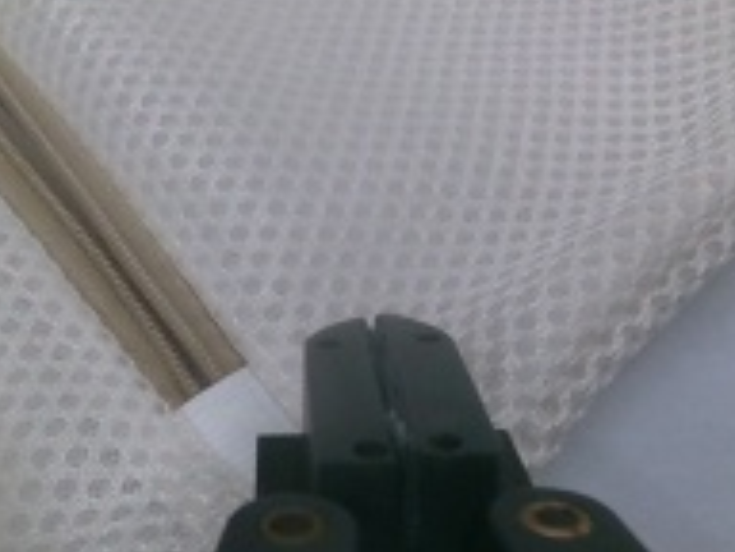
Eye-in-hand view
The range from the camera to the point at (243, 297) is 0.103 m.
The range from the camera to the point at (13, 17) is 0.142 m.
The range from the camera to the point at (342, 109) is 0.135 m.
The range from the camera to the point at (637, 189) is 0.118 m.
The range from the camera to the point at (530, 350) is 0.098 m.
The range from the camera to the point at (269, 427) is 0.093 m.
